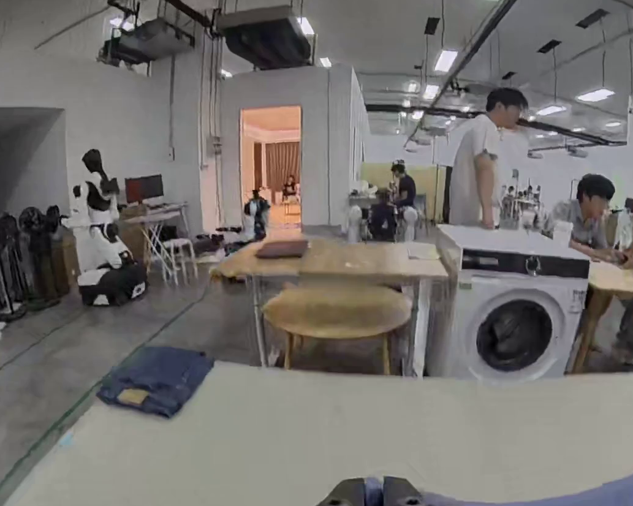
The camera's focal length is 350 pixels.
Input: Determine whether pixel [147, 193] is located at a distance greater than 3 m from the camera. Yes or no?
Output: yes
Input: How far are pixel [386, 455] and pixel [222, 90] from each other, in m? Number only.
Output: 6.63
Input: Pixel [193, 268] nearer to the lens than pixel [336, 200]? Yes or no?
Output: yes
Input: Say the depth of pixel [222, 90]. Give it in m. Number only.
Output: 5.95
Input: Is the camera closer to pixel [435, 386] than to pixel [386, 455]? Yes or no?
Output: no
